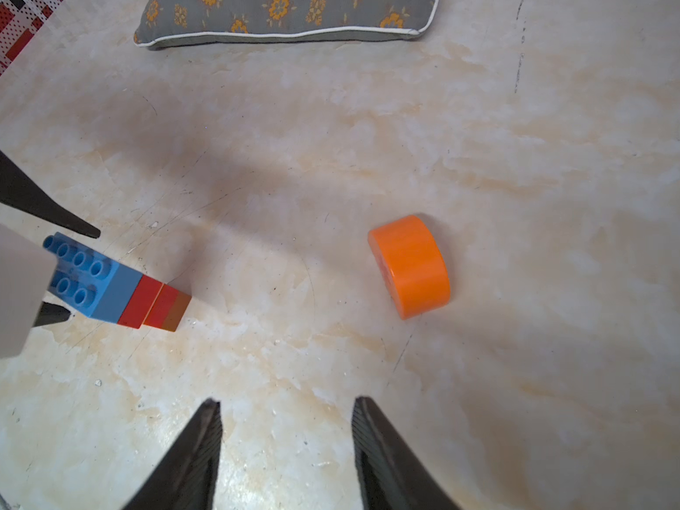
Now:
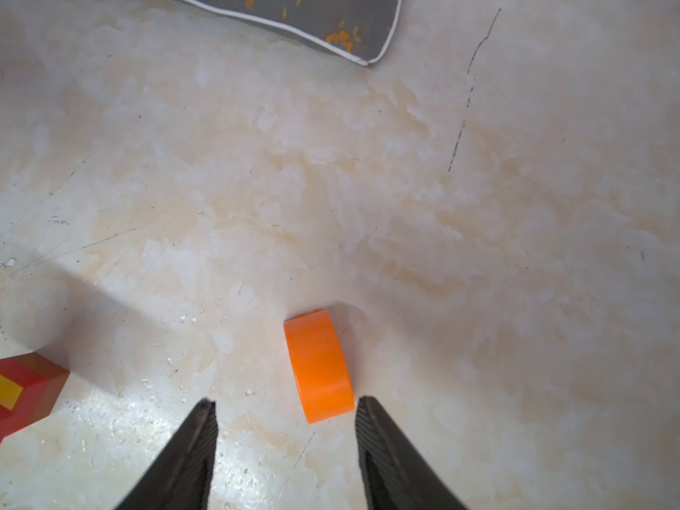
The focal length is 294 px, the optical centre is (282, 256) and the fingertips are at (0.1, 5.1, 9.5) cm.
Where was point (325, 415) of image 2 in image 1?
[421, 310]
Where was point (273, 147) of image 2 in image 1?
[345, 112]
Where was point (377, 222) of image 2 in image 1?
[448, 146]
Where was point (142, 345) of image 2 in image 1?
[246, 271]
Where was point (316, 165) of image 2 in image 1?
[383, 116]
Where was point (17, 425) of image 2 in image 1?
[155, 322]
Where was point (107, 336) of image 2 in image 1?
[219, 267]
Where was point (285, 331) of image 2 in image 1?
[369, 242]
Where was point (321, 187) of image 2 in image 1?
[390, 131]
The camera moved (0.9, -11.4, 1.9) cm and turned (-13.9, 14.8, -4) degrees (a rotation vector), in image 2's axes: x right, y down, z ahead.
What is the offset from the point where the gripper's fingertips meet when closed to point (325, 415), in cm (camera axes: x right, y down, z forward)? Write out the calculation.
In image 1: (421, 310)
Lens distortion: small
Corrected for the turn = (421, 310) rotated by (13.9, -14.8, 4) degrees = (334, 242)
Disparity in y = 242 - 415 = -173 px
Pixels from centre = 242 - 256 = -14 px
Depth = (focal length × move down - pixels from centre × move ahead) / disparity = (294 × (-11.4) - (-14) × 1.9) / (-173) = (-3351.6 - (-26.6)) / (-173) = -3325 / (-173) = 19.2 cm
Right of the camera ≈ 2.8 cm
Down from the camera ≈ 9.7 cm
From the fingertips = (right, down, depth) - fingertips = (2.8, 9.7, 19.2) - (0.1, 5.1, 9.5) = (2.7, 4.6, 9.7) cm
Would the fingertips close on that exact spot? no
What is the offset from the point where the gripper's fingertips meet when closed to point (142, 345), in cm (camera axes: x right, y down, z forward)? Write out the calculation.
In image 1: (246, 271)
Lens distortion: small
Corrected for the turn = (246, 271) rotated by (13.9, -14.8, 4) degrees = (164, 191)
Disparity in y = 191 - 345 = -154 px
Pixels from centre = 191 - 256 = -65 px
Depth = (focal length × move down - pixels from centre × move ahead) / disparity = (294 × (-11.4) - (-65) × 1.9) / (-154) = (-3351.6 - (-123.5)) / (-154) = -3228.1 / (-154) = 21.0 cm
Right of the camera ≈ -10.1 cm
Down from the camera ≈ 6.0 cm
From the fingertips = (right, down, depth) - fingertips = (-10.1, 6.0, 21.0) - (0.1, 5.1, 9.5) = (-10.2, 0.9, 11.5) cm
Would the fingertips close on that exact spot? no
